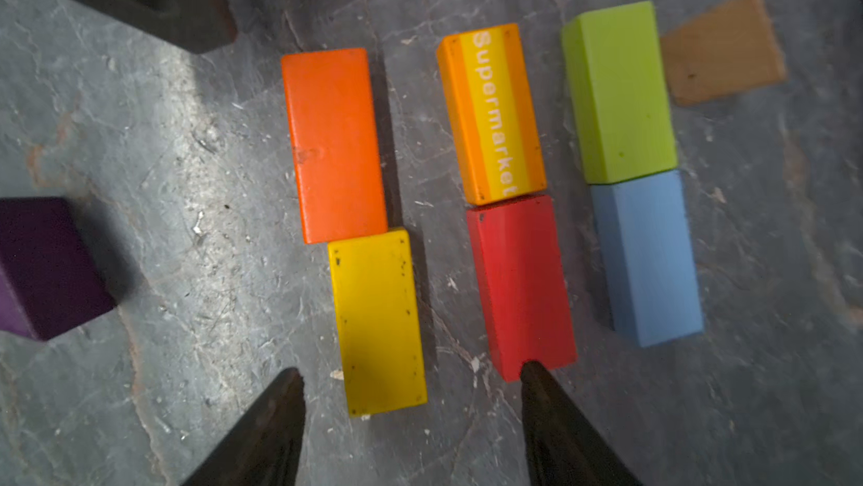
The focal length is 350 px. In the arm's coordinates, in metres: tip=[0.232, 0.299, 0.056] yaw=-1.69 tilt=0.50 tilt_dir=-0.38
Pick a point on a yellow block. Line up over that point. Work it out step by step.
Yellow block: pixel (376, 324)
Spot straight below the gripper: (399, 355)
Error right in the image: about -0.008 m
Error up in the image: about 0.011 m
Image right, in the arm's axes = (cos(yaw), sin(yaw)) = (cos(-1.69), sin(-1.69)) = (-0.119, -0.993)
Image up, in the arm's axes = (-sin(yaw), cos(yaw)) = (0.993, -0.119)
Move = error right * image right + error up * image up = -0.008 * (-0.119, -0.993) + 0.011 * (0.993, -0.119) = (0.012, 0.007) m
Goal = tip + move = (0.232, 0.299) + (0.012, 0.007) = (0.244, 0.306) m
Length of the move = sqrt(0.012^2 + 0.007^2) = 0.014 m
Lined up to begin with (within 0.02 m)? 0.014 < 0.02, so yes
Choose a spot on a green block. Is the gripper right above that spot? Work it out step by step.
Green block: pixel (618, 92)
Spot straight below the gripper: (399, 355)
Error right in the image: about 0.081 m
Error up in the image: about 0.089 m
Image right, in the arm's axes = (cos(yaw), sin(yaw)) = (cos(-1.69), sin(-1.69)) = (-0.119, -0.993)
Image up, in the arm's axes = (-sin(yaw), cos(yaw)) = (0.993, -0.119)
Move = error right * image right + error up * image up = 0.081 * (-0.119, -0.993) + 0.089 * (0.993, -0.119) = (0.079, -0.091) m
Goal = tip + move = (0.232, 0.299) + (0.079, -0.091) = (0.311, 0.208) m
Length of the move = sqrt(0.079^2 + (-0.091)^2) = 0.121 m
Lined up (within 0.02 m)? 0.121 >= 0.02, so no
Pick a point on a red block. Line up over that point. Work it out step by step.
Red block: pixel (520, 286)
Spot straight below the gripper: (399, 355)
Error right in the image: about 0.044 m
Error up in the image: about 0.022 m
Image right, in the arm's axes = (cos(yaw), sin(yaw)) = (cos(-1.69), sin(-1.69)) = (-0.119, -0.993)
Image up, in the arm's axes = (-sin(yaw), cos(yaw)) = (0.993, -0.119)
Move = error right * image right + error up * image up = 0.044 * (-0.119, -0.993) + 0.022 * (0.993, -0.119) = (0.017, -0.046) m
Goal = tip + move = (0.232, 0.299) + (0.017, -0.046) = (0.249, 0.253) m
Length of the move = sqrt(0.017^2 + (-0.046)^2) = 0.049 m
Lined up to begin with (within 0.02 m)? 0.049 >= 0.02, so no
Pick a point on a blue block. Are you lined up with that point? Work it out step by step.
Blue block: pixel (646, 259)
Spot straight below the gripper: (399, 355)
Error right in the image: about 0.095 m
Error up in the image: about 0.031 m
Image right, in the arm's axes = (cos(yaw), sin(yaw)) = (cos(-1.69), sin(-1.69)) = (-0.119, -0.993)
Image up, in the arm's axes = (-sin(yaw), cos(yaw)) = (0.993, -0.119)
Move = error right * image right + error up * image up = 0.095 * (-0.119, -0.993) + 0.031 * (0.993, -0.119) = (0.019, -0.098) m
Goal = tip + move = (0.232, 0.299) + (0.019, -0.098) = (0.251, 0.201) m
Length of the move = sqrt(0.019^2 + (-0.098)^2) = 0.100 m
Lined up (within 0.02 m)? 0.100 >= 0.02, so no
